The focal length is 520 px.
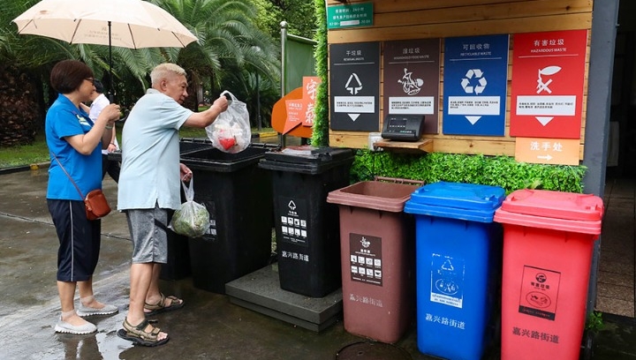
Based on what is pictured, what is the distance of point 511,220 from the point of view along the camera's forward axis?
3.00 m

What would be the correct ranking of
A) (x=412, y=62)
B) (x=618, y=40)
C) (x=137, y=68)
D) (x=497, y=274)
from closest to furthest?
(x=497, y=274) < (x=412, y=62) < (x=618, y=40) < (x=137, y=68)

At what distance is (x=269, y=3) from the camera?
22.2 metres

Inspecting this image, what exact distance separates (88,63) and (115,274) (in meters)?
8.39

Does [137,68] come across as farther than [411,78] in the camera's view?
Yes

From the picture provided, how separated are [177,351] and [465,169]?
2.49 meters

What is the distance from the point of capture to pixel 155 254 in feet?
12.1

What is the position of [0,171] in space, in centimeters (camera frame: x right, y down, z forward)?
(-648, -17, 1055)

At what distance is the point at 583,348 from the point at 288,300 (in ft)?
6.70

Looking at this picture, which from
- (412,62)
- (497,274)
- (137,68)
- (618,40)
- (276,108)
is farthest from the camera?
(137,68)

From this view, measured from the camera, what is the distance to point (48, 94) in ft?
56.0

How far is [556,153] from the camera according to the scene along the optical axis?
145 inches

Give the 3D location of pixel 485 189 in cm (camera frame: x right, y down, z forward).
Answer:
(112, 6, 346)

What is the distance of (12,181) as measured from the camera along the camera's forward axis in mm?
10000

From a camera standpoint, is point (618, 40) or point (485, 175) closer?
point (485, 175)

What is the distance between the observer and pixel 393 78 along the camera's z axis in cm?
431

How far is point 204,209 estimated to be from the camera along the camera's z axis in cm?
399

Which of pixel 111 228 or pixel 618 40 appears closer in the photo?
pixel 111 228

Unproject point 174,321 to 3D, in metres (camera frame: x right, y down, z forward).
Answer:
(-1.12, 1.11, 4.05)

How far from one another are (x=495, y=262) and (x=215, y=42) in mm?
14060

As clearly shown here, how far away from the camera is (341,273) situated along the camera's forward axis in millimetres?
4086

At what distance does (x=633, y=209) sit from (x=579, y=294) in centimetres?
469

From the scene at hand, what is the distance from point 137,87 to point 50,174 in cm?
1537
